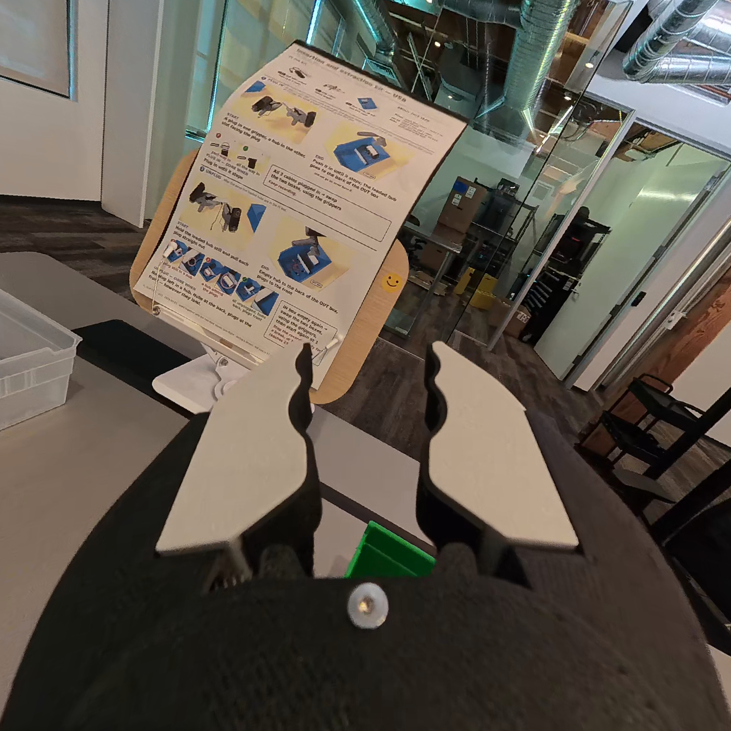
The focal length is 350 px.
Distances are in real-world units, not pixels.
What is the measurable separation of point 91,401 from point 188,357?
0.563 ft

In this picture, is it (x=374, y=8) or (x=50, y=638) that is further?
(x=374, y=8)

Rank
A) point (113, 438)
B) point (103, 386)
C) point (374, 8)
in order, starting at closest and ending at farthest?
point (113, 438) < point (103, 386) < point (374, 8)

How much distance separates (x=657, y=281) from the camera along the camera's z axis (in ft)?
10.736

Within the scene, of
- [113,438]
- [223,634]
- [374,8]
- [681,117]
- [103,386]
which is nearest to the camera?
[223,634]

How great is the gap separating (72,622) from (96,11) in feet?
12.661

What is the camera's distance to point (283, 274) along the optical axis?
1.464 feet

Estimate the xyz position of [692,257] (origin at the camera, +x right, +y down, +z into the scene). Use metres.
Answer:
(3.015, -1.000, 3.137)

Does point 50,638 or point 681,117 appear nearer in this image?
point 50,638

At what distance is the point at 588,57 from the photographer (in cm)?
259.7

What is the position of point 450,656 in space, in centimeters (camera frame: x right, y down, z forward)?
(1.1, 3.8, 4.5)

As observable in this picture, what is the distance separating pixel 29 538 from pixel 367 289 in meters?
0.412

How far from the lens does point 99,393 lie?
1.614 feet

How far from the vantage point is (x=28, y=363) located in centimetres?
37.8

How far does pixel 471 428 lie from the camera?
8.7 cm

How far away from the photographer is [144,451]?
0.444m

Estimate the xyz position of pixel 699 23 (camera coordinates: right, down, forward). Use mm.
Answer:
(2085, -2133, 2111)

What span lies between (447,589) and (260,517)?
0.117 feet

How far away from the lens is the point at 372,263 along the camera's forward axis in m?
0.426

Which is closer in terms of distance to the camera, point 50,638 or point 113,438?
point 50,638

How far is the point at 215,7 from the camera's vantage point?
10.432 feet

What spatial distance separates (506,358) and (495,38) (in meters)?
3.587

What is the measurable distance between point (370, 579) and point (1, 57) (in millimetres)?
3597
